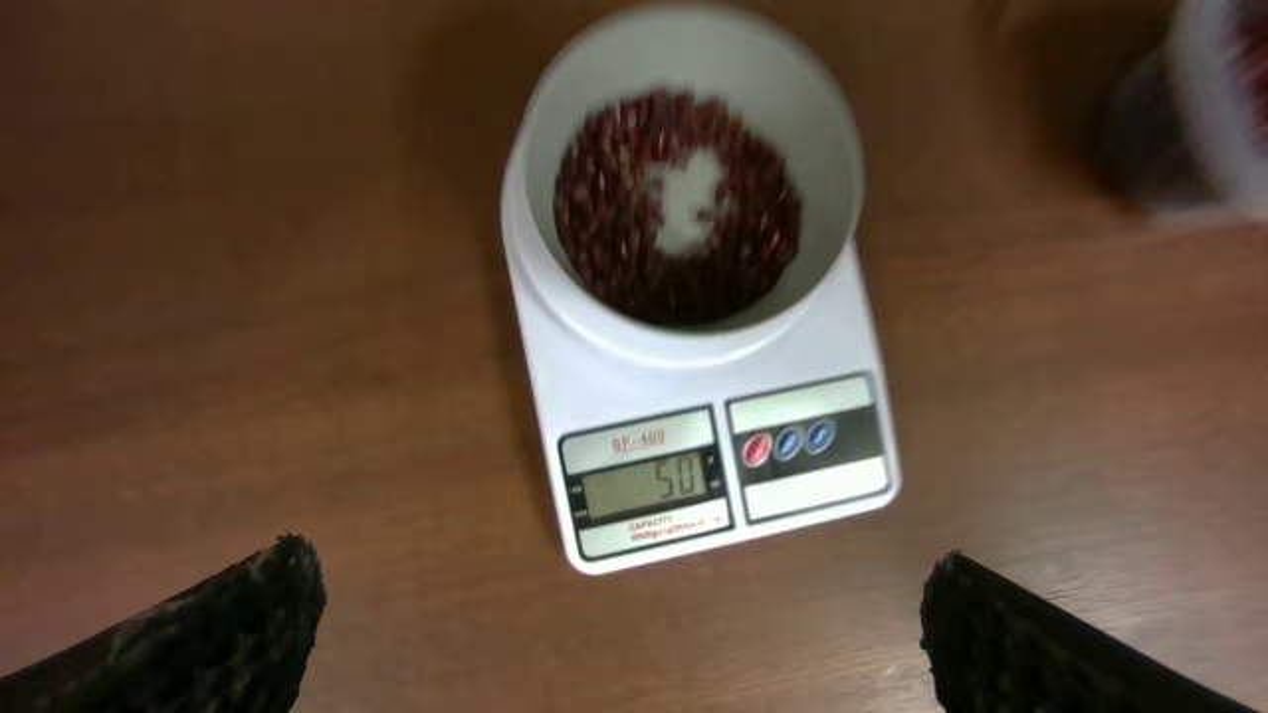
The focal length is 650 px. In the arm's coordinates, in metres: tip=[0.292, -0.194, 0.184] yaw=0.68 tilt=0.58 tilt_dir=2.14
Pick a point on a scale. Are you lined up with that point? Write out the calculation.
Scale: pixel (716, 426)
Spot straight below the gripper: (601, 489)
Gap right in the image: about 0.049 m
Gap up in the image: about 0.027 m
Image right, in the arm's axes = (cos(yaw), sin(yaw)) = (cos(0.68), sin(0.68)) = (0.778, 0.629)
Image up, in the arm's axes = (-sin(yaw), cos(yaw)) = (-0.629, 0.778)
Move = gap right * image right + gap up * image up = 0.049 * (0.778, 0.629) + 0.027 * (-0.629, 0.778) = (0.021, 0.052) m
Target = tip + move = (0.292, -0.194) + (0.021, 0.052) = (0.313, -0.142) m
Distance to move = sqrt(0.021^2 + 0.052^2) = 0.056 m
Lined up (within 0.02 m)? 0.056 >= 0.02, so no
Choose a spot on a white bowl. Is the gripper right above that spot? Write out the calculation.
White bowl: pixel (710, 50)
Spot straight below the gripper: (601, 489)
Gap right in the image: about 0.038 m
Gap up in the image: about 0.168 m
Image right, in the arm's axes = (cos(yaw), sin(yaw)) = (cos(0.68), sin(0.68)) = (0.778, 0.629)
Image up, in the arm's axes = (-sin(yaw), cos(yaw)) = (-0.629, 0.778)
Move = gap right * image right + gap up * image up = 0.038 * (0.778, 0.629) + 0.168 * (-0.629, 0.778) = (-0.076, 0.155) m
Target = tip + move = (0.292, -0.194) + (-0.076, 0.155) = (0.216, -0.039) m
Distance to move = sqrt((-0.076)^2 + 0.155^2) = 0.173 m
Lined up (within 0.02 m)? 0.173 >= 0.02, so no
